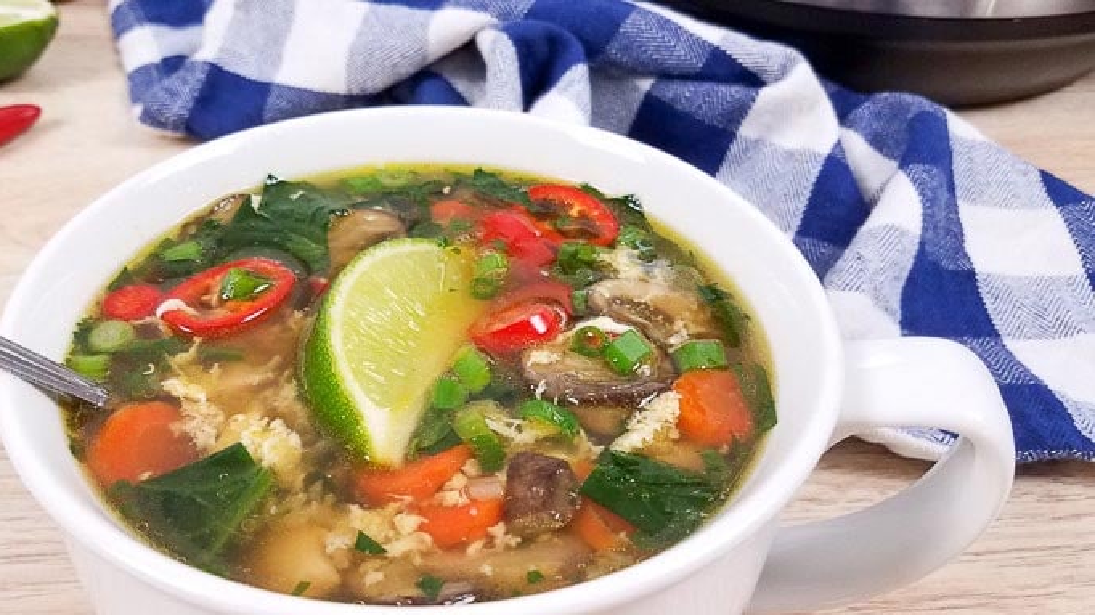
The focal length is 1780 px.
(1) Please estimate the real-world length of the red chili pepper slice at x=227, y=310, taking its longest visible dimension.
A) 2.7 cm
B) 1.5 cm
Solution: A) 2.7 cm
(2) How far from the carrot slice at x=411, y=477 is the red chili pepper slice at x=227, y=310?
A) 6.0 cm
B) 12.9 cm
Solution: A) 6.0 cm
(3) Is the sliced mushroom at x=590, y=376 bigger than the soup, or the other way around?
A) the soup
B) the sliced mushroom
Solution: A) the soup
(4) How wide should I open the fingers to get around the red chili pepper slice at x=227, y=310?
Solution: 1.3 cm
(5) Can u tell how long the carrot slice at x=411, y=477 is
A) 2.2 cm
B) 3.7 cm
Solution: A) 2.2 cm
